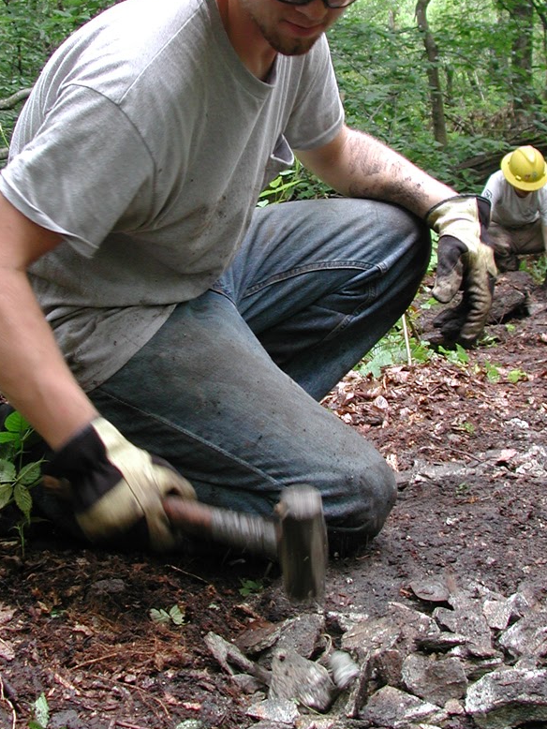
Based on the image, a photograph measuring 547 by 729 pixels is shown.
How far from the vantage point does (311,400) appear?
2262 mm

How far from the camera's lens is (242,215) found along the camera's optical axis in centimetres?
221

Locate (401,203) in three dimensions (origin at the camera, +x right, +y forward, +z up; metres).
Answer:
(0.41, 2.73, 0.51)

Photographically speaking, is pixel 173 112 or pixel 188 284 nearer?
pixel 173 112

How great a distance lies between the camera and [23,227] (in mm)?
1663

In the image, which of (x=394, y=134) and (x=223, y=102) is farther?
(x=394, y=134)

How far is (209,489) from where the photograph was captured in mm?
2203

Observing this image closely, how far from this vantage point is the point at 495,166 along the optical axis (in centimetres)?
900

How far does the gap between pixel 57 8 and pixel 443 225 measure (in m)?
6.24

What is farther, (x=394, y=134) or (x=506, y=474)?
(x=394, y=134)

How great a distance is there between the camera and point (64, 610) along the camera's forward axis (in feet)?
6.59

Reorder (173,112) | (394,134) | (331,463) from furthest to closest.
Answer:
1. (394,134)
2. (331,463)
3. (173,112)

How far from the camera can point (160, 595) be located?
6.92 ft

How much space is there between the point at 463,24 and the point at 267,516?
861 cm

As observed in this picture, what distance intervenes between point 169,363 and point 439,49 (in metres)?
8.01

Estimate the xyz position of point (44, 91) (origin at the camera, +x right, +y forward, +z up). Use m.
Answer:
(-0.54, 1.98, 0.64)

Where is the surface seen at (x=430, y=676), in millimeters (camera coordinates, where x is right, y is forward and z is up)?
(323, 1844, -640)

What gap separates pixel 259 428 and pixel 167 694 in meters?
0.62

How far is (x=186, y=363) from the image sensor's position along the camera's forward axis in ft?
6.89

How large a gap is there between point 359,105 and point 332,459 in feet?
19.2

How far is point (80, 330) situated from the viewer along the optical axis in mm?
2082

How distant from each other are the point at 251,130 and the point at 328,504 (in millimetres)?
949

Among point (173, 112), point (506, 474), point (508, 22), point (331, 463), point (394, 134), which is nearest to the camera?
point (173, 112)
